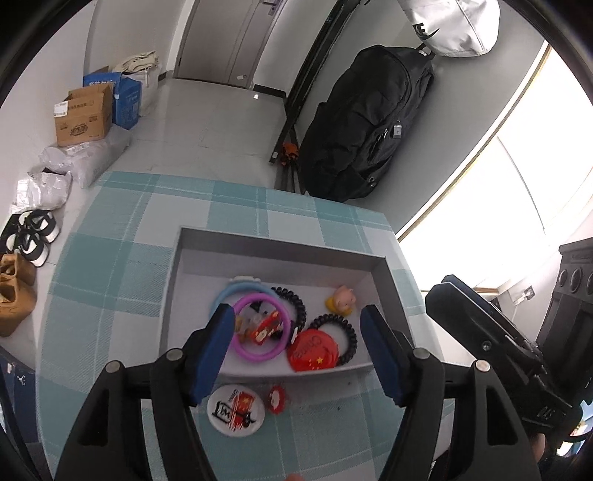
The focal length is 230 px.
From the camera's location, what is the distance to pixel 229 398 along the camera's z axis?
0.14m

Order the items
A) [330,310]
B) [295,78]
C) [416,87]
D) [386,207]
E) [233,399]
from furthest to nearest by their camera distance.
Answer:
[295,78]
[386,207]
[416,87]
[330,310]
[233,399]

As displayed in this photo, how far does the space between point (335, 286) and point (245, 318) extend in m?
0.10

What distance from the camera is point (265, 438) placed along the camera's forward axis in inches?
5.02

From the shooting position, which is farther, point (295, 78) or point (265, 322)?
point (295, 78)

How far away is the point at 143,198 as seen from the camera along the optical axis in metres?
0.21

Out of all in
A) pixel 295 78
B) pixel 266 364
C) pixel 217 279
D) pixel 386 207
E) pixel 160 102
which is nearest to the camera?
pixel 266 364

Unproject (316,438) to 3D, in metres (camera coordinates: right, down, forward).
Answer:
(0.017, 0.150, 0.139)

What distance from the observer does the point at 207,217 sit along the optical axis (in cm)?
23.5

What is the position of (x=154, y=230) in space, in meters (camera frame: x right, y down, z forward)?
(-0.142, -0.022, 0.197)

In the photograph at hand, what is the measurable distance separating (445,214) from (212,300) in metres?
0.48

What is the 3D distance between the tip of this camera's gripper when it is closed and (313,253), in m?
0.07

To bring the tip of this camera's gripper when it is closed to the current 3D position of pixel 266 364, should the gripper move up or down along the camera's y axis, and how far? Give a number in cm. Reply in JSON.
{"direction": "down", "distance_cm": 5.5}

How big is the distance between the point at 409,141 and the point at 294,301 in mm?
452

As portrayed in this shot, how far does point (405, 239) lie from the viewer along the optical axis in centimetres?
48.5

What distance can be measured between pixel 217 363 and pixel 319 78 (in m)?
1.35

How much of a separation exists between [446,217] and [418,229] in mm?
76

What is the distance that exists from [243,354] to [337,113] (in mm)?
497

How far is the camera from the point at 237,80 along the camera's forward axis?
68.92 inches

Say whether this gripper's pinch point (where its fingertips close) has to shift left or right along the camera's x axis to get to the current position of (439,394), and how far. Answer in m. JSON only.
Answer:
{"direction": "right", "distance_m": 0.043}

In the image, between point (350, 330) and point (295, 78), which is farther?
point (295, 78)

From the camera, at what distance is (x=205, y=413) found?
12.5 centimetres

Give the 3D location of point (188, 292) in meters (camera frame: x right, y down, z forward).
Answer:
(-0.091, 0.033, 0.174)

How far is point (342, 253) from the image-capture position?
19.2 centimetres

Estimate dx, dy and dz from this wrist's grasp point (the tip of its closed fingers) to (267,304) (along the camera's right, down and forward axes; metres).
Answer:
(-0.025, 0.011, 0.065)

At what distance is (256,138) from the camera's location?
124.3cm
